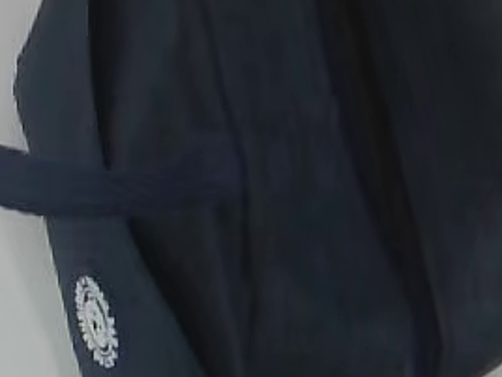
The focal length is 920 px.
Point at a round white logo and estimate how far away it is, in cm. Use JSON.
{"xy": [98, 329], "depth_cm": 32.6}
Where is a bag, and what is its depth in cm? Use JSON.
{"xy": [302, 173], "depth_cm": 22.9}
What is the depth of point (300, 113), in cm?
23.4
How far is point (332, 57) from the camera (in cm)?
25.3
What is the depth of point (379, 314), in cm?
23.3
